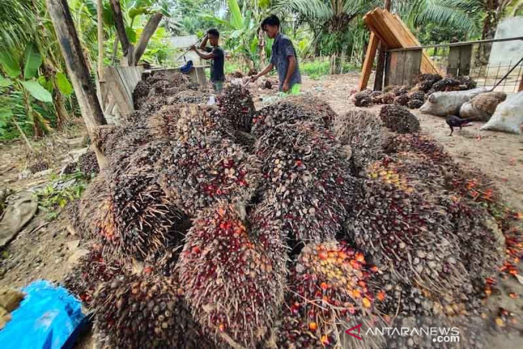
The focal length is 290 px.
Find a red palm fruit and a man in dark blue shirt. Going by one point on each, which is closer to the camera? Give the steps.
Red palm fruit: at (208, 173), depth ≈ 129.1 cm
Man in dark blue shirt: at (281, 57), depth ≈ 336.5 cm
Comparison: 129.1 < 336.5
Closer to the camera: red palm fruit
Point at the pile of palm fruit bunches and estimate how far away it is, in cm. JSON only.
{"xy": [413, 91], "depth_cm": 483.9}
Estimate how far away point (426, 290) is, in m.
1.234
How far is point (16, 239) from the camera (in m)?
2.258
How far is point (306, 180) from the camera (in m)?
1.268
